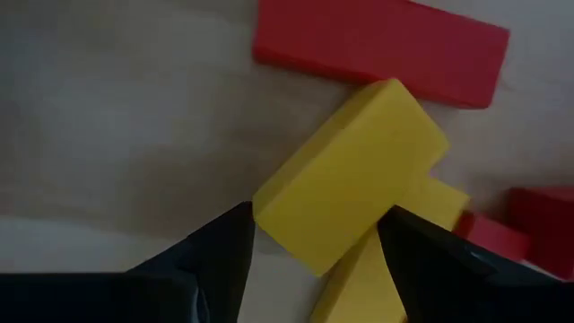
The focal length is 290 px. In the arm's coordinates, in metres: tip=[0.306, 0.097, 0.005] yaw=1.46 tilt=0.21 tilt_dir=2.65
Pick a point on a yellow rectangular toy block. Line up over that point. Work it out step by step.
Yellow rectangular toy block: at (349, 183)
Going straight down, the gripper lands at: (317, 212)
Gap right in the image ~ 0.005 m
Gap up in the image ~ 0.016 m
Image right, in the arm's axes = (cos(yaw), sin(yaw)) = (cos(1.46), sin(1.46)) = (0.111, 0.994)
Image up, in the arm's axes = (-sin(yaw), cos(yaw)) = (-0.994, 0.111)
Move = gap right * image right + gap up * image up = 0.005 * (0.111, 0.994) + 0.016 * (-0.994, 0.111) = (-0.015, 0.007) m
Target = tip + move = (0.306, 0.097) + (-0.015, 0.007) = (0.291, 0.104) m
Distance to move = sqrt((-0.015)**2 + 0.007**2) = 0.017 m
Lined up before moving (within 0.02 m)? 0.017 < 0.02, so yes
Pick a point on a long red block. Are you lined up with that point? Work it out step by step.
Long red block: at (381, 40)
Going straight down, the gripper lands at: (317, 212)
Gap right in the image ~ 0.020 m
Gap up in the image ~ 0.061 m
Image right, in the arm's axes = (cos(yaw), sin(yaw)) = (cos(1.46), sin(1.46)) = (0.111, 0.994)
Image up, in the arm's axes = (-sin(yaw), cos(yaw)) = (-0.994, 0.111)
Move = gap right * image right + gap up * image up = 0.020 * (0.111, 0.994) + 0.061 * (-0.994, 0.111) = (-0.058, 0.027) m
Target = tip + move = (0.306, 0.097) + (-0.058, 0.027) = (0.248, 0.124) m
Distance to move = sqrt((-0.058)**2 + 0.027**2) = 0.064 m
Lined up (within 0.02 m)? 0.064 >= 0.02, so no
